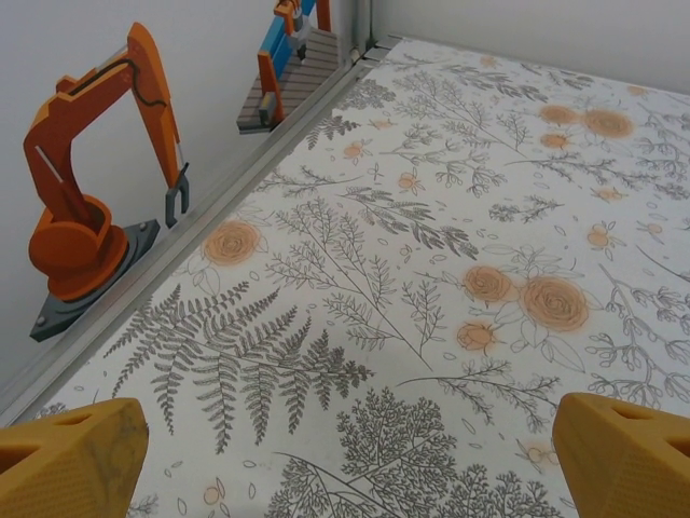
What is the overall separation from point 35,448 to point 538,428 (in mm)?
218

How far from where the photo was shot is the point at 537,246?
0.943 feet

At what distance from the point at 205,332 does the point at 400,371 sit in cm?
12.0

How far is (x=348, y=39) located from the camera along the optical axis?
1.698 feet

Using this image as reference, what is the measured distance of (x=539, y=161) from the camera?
0.339 metres

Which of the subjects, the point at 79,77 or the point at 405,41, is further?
the point at 405,41

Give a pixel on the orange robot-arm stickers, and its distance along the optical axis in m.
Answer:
[86,205], 0.297 m

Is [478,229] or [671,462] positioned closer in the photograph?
[671,462]

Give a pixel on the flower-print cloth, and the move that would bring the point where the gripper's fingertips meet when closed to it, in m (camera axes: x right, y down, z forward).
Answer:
(431, 270), offset (0.058, -0.028, 0.187)

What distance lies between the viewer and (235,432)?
0.733 ft

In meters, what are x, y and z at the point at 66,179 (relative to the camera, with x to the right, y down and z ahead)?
(-0.181, -0.052, 0.277)

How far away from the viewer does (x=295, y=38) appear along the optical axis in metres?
0.438

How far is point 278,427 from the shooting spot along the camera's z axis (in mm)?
223

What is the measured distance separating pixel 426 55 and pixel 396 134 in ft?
0.465

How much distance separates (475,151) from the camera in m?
0.351

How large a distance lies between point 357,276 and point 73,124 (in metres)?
0.206

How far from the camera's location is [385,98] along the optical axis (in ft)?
1.328

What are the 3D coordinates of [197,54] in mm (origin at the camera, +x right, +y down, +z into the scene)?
(-113, -162, 334)

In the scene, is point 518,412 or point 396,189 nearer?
point 518,412
